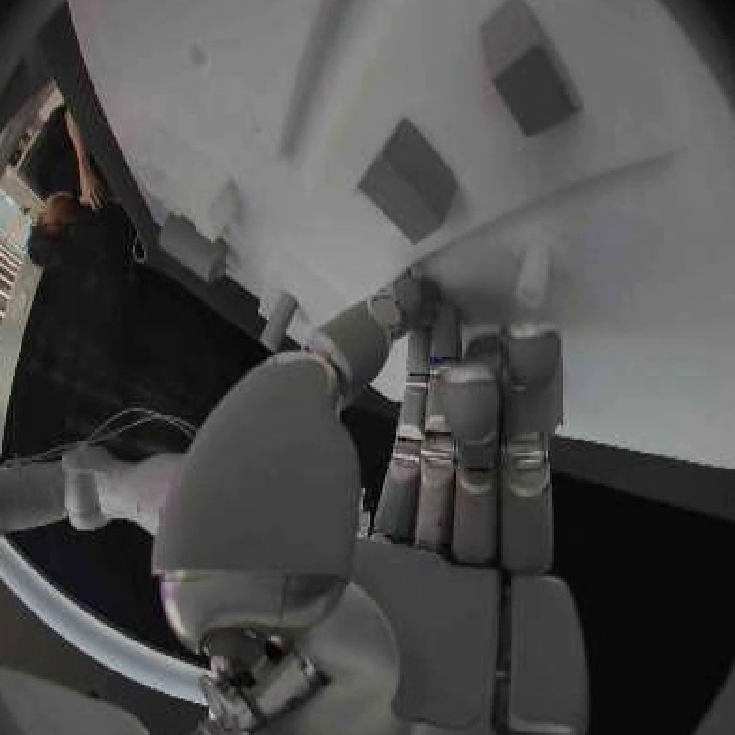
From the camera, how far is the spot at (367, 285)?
140mm
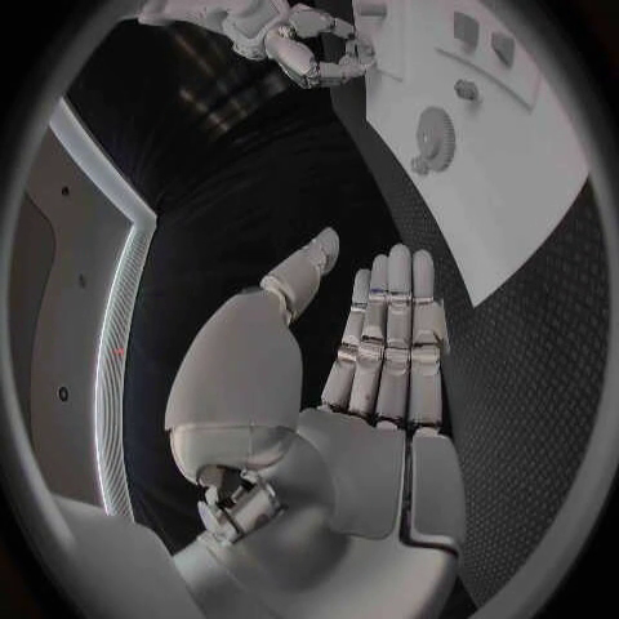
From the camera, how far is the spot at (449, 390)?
231mm
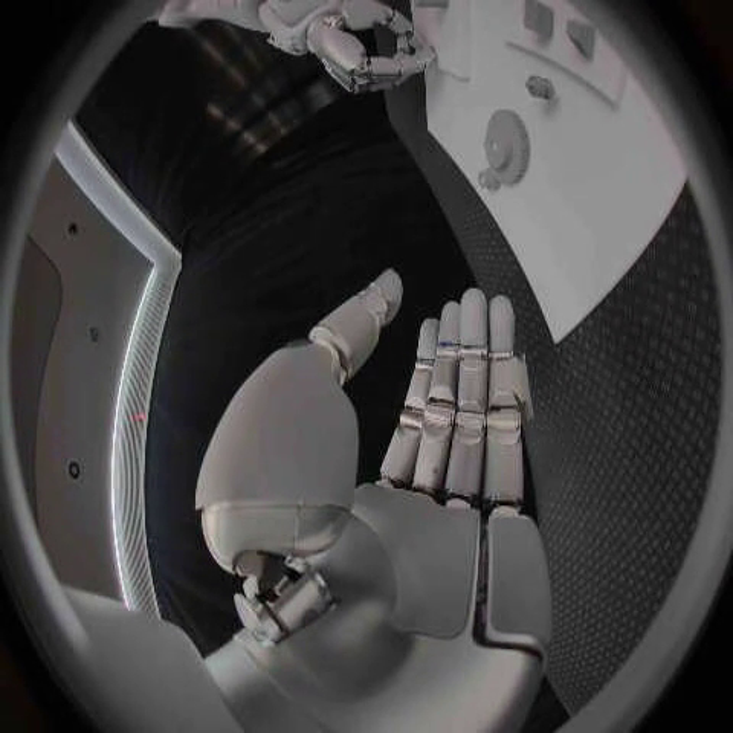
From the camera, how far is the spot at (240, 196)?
1260mm
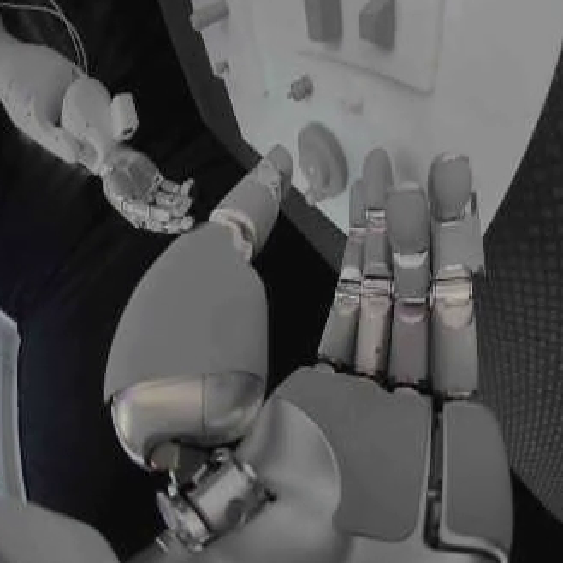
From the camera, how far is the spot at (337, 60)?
117mm
